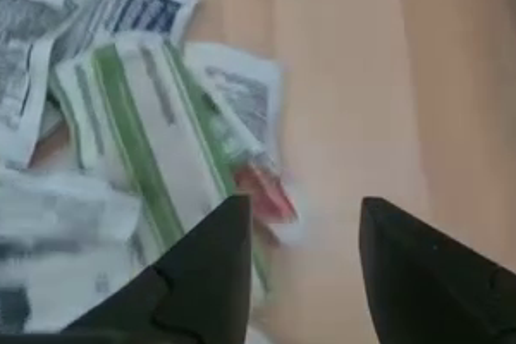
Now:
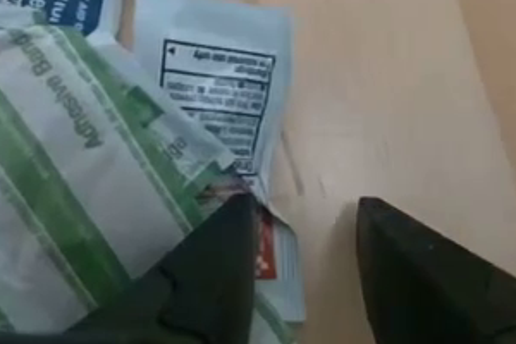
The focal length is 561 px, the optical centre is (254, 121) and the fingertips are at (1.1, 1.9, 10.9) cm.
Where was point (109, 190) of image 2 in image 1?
[176, 154]
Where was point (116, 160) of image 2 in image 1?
[183, 135]
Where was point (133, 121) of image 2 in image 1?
[200, 114]
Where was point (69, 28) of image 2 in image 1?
[173, 51]
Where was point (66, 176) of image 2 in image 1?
[150, 141]
